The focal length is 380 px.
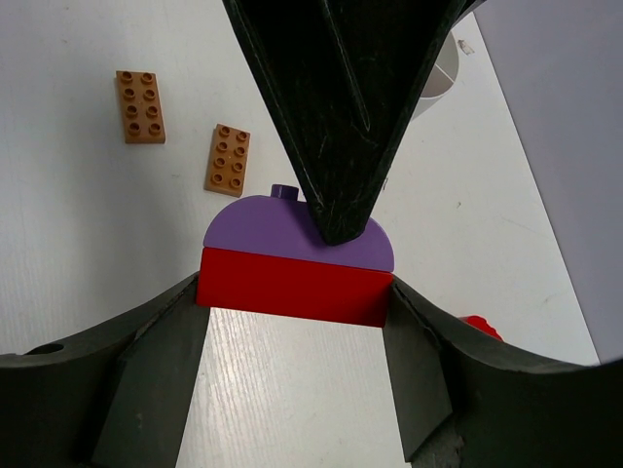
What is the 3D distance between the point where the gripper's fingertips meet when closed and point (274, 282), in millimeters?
24

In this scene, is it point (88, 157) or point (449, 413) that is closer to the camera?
point (449, 413)

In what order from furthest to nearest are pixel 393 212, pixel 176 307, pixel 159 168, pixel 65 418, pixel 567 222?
pixel 567 222, pixel 393 212, pixel 159 168, pixel 176 307, pixel 65 418

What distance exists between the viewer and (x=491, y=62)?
58.3 cm

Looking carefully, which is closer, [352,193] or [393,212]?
[352,193]

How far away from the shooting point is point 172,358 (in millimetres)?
110

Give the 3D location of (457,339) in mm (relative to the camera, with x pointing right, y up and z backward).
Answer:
(32, -22, -84)

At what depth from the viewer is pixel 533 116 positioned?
0.542 m

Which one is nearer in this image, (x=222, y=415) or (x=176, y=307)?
(x=176, y=307)

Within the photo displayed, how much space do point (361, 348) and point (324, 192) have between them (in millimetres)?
272

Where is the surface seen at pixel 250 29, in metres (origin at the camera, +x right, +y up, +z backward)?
(-0.016, 0.055, -0.100)

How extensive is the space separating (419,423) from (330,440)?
0.253 m

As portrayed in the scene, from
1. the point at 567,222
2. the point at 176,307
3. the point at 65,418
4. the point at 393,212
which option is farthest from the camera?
the point at 567,222

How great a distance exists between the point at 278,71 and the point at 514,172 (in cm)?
52.2

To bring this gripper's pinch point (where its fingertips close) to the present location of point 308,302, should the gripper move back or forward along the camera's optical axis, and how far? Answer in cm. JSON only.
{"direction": "back", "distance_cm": 2.2}

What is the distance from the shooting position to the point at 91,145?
30.3 centimetres

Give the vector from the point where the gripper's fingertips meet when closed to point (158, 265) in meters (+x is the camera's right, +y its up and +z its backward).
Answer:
(-0.115, -0.004, -0.151)

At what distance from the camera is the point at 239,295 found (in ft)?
0.414

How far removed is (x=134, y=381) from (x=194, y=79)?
1.099 ft

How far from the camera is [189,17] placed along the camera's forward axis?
374 millimetres

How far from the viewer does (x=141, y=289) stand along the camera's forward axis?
0.291 m

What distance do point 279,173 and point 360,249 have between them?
0.257m

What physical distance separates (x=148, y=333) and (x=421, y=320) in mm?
69

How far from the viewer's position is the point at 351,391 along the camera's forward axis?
0.342 m

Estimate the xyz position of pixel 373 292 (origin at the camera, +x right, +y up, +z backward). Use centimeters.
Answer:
(2.1, -1.8, -12.9)

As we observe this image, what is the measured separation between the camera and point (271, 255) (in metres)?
0.125

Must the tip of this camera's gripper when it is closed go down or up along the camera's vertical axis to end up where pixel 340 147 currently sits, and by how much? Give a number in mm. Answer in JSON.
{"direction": "up", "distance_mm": 43}
